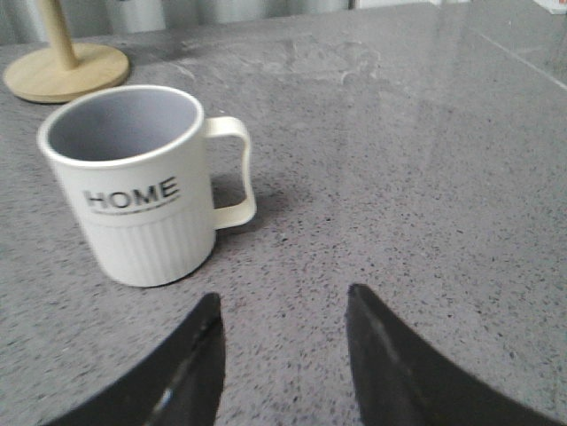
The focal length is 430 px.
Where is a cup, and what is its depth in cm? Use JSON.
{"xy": [125, 151], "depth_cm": 26.5}
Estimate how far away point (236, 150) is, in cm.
36.7
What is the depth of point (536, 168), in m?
0.339
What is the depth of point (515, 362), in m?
0.217
